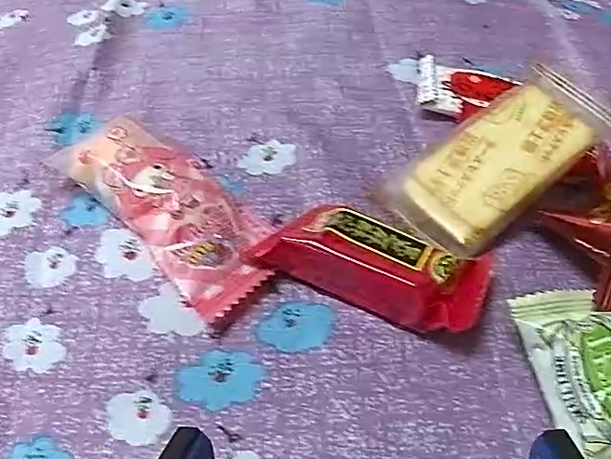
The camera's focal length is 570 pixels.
Q1. If the wrist camera were aimed at the dark red packet at x=366, y=262, which way should it pan to aim at the red-and-white packet at x=154, y=187, right or left?
A1. left

Q2. Seen from the camera, does reaching the red-and-white packet at x=154, y=187 from its left put the hand between the dark red packet at x=366, y=262 and the red-and-white packet at x=154, y=187?
A2. no

